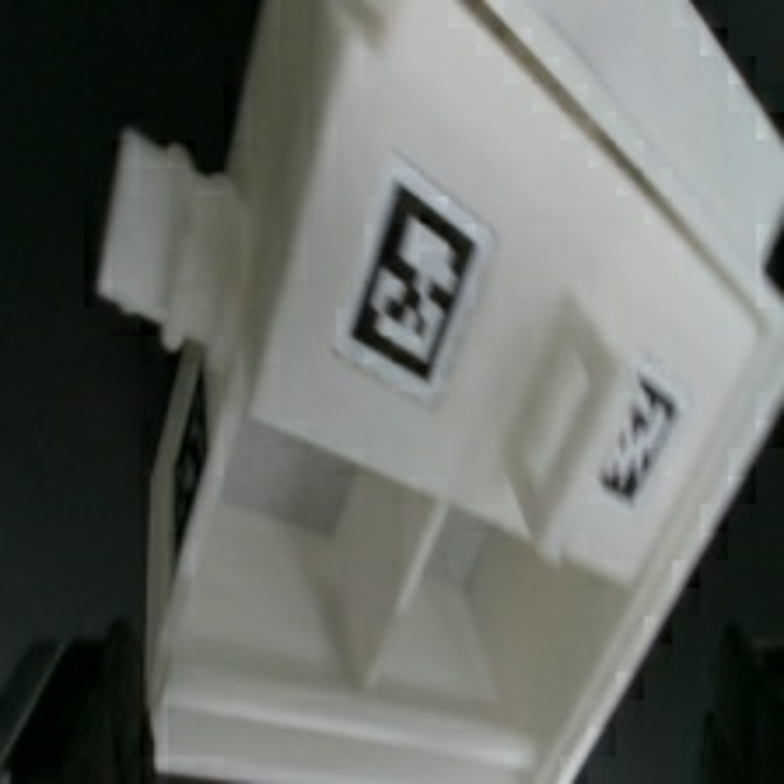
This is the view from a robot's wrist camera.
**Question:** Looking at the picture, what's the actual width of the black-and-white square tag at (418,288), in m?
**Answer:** around 0.022 m

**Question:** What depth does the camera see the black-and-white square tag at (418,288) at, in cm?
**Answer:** around 10.7 cm

